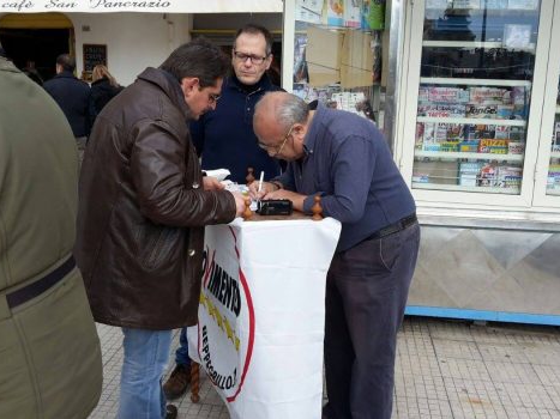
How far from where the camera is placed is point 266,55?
9.65 feet

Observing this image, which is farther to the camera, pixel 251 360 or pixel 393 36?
pixel 393 36

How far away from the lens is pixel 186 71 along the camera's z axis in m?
2.06

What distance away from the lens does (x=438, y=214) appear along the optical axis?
359 cm

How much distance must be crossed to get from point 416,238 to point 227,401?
100cm

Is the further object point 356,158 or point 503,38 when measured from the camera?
point 503,38

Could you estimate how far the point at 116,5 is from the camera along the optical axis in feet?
20.0

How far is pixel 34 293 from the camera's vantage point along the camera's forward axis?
135 centimetres

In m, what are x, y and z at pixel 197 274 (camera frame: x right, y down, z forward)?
(-0.29, 0.23, 2.15)

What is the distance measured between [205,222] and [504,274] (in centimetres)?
218

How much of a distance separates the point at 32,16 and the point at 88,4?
287 centimetres

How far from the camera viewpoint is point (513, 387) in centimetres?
309

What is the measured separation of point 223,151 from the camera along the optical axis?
3.01m

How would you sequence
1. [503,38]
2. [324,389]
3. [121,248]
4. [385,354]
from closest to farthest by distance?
[121,248] → [385,354] → [324,389] → [503,38]

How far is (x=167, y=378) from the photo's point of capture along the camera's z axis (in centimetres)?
310

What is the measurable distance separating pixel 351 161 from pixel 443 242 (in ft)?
5.26

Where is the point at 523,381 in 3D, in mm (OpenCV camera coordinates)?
(1235, 874, 3152)

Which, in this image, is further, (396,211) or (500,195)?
(500,195)

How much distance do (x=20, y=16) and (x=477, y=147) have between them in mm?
7155

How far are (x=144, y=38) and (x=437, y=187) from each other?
5.67 m

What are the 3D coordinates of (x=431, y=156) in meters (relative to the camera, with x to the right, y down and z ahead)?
(0.95, -0.34, 3.87)

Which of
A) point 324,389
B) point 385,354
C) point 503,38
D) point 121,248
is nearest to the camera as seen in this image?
point 121,248

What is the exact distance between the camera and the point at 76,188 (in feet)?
4.93
